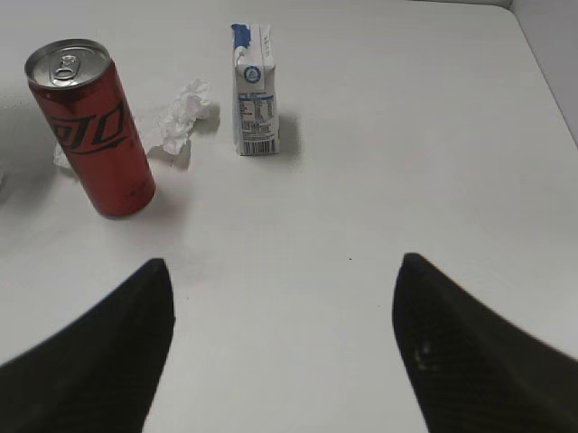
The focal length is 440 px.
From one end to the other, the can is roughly fourteen centimetres.
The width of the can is five centimetres.
